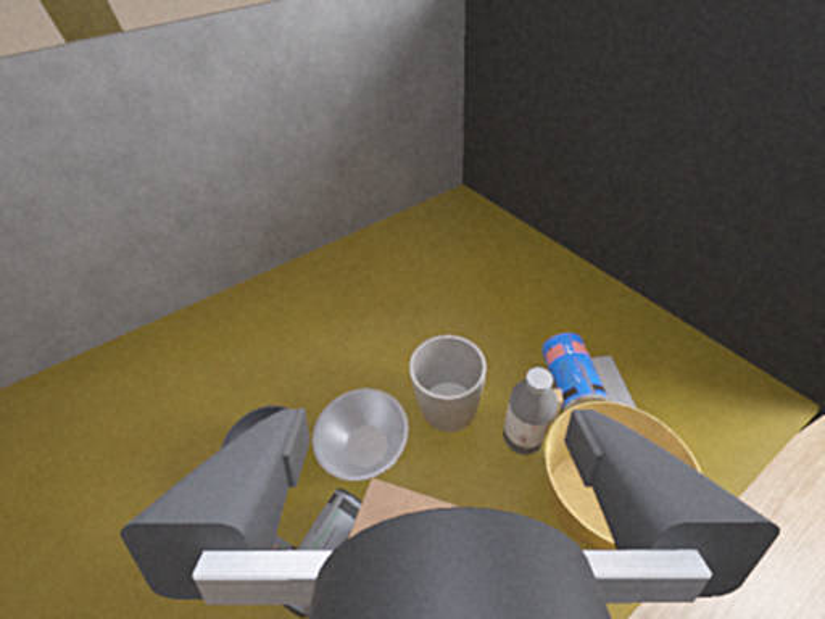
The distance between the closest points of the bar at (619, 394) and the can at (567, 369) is 1.0 in.
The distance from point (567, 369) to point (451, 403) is 7.9 in.
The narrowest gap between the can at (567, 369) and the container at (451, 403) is 4.7 in.
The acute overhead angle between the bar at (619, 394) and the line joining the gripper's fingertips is 87 degrees.
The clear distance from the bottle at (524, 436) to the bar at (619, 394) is 4.7 in.
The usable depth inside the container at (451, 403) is 4.5 in.
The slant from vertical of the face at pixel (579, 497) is 90 degrees.
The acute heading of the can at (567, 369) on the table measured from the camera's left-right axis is 86 degrees.
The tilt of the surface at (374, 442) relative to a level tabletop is 0 degrees.
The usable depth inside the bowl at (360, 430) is 2.0 in.
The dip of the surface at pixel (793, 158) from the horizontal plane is 90 degrees.
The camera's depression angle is 47 degrees.
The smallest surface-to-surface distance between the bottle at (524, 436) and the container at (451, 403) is 1.6 in.
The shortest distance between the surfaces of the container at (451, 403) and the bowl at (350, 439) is 1.0 in.
